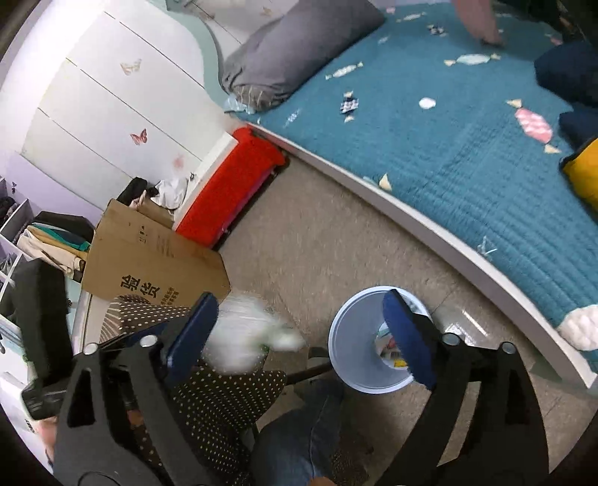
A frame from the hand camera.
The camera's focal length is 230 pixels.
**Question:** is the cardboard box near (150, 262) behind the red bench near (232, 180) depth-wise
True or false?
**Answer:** false

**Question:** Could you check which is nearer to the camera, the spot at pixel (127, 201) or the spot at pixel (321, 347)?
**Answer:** spot at pixel (321, 347)

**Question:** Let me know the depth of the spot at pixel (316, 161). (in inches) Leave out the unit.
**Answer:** 26.5

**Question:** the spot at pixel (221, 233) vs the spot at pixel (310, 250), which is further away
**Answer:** spot at pixel (221, 233)

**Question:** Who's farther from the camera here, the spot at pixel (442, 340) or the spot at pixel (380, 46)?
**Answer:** spot at pixel (380, 46)

